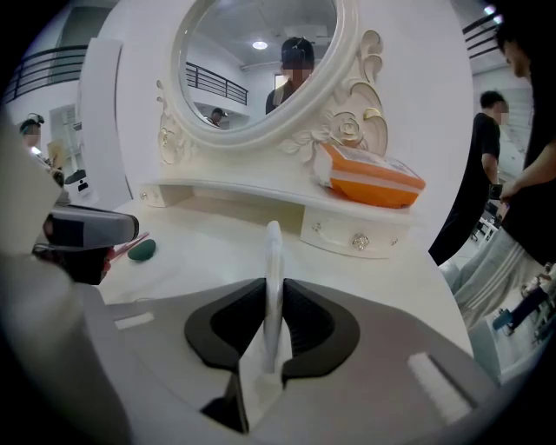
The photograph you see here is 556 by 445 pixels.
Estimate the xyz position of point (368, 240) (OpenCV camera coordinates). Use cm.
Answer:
(13.2, 3.1, 16.5)

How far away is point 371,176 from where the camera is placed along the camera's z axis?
13.0 cm

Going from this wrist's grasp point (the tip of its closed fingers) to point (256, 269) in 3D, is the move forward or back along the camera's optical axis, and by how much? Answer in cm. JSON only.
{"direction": "forward", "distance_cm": 6.7}

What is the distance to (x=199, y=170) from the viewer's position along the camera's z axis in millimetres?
346

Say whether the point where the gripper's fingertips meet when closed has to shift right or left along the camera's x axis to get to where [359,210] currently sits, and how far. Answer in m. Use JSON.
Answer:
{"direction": "right", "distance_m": 0.107}

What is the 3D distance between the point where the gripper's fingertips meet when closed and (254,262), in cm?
8.2

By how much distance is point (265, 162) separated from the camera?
285 millimetres

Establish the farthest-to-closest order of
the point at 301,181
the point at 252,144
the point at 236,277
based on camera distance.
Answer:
the point at 252,144, the point at 301,181, the point at 236,277

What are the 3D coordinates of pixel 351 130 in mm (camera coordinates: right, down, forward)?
(129, -154, 186)

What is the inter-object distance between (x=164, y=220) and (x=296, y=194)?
1.050 ft

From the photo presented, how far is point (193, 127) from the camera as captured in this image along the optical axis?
26.9cm

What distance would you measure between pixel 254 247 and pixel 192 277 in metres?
0.105

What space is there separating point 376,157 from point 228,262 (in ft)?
0.889

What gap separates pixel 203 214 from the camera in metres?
0.296

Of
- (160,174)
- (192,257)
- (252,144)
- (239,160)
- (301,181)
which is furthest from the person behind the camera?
(160,174)

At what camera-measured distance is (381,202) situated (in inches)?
5.62

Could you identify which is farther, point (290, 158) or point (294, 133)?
point (290, 158)

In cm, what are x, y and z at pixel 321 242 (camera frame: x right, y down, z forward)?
(7.1, 3.8, 20.0)

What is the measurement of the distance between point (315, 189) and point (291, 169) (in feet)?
0.358

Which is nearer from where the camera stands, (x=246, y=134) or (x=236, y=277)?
(x=236, y=277)

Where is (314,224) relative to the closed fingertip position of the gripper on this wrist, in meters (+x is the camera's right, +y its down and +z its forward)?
(0.063, -0.044, 0.088)

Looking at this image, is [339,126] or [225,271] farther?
[339,126]

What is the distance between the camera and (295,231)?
0.248 m

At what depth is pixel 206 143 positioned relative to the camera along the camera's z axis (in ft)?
0.932

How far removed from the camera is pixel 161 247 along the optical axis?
7.53 inches

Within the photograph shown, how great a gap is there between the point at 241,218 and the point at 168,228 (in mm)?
170

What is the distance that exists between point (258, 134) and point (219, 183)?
0.133 metres
